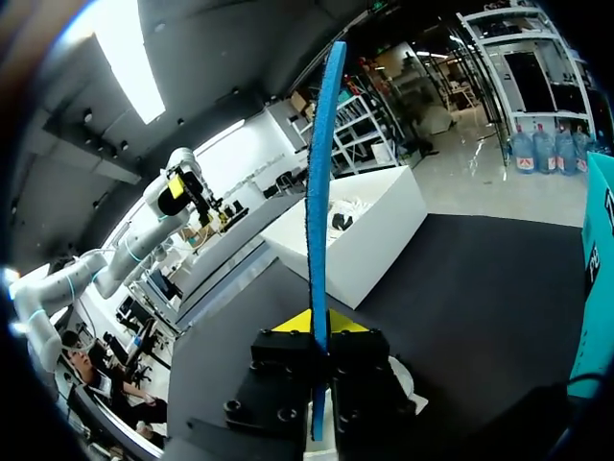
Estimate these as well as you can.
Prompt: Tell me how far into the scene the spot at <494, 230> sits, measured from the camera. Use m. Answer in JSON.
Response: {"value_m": 0.293}

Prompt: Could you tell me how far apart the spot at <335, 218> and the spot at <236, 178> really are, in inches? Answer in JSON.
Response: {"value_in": 169.6}

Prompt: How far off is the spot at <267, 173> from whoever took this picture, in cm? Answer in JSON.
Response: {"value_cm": 447.0}

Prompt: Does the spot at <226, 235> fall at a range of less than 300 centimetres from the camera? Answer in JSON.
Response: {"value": true}

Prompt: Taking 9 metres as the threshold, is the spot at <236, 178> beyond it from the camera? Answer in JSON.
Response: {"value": false}

